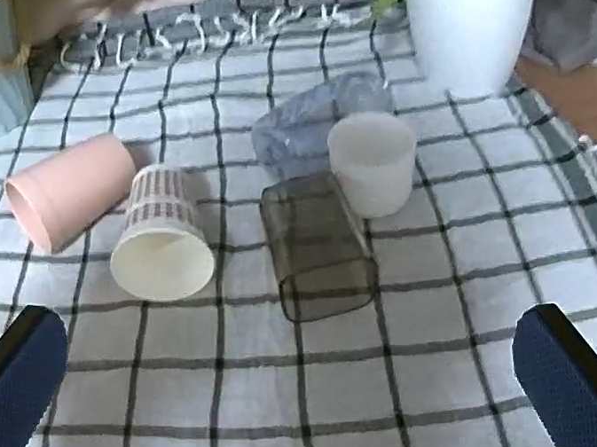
Suppose the picture is mirrored top-to-bottom. Is the white cup near (373,162) then to the left or right of the pink cup near (71,189)? right
If you widened the canvas to add room next to the patterned paper cup near (164,242) on the side away from the pink cup near (71,189), which edge would you extend, right or left? right
After a pan to centre the white pot near (470,14) that goes twice as far as needed, on which side of centre does the white pot near (470,14) end up, right or left? left
Suppose the white cup near (373,162) is to be moved into the patterned paper cup near (164,242)'s column of the photo. Is the needed shift toward the right? no
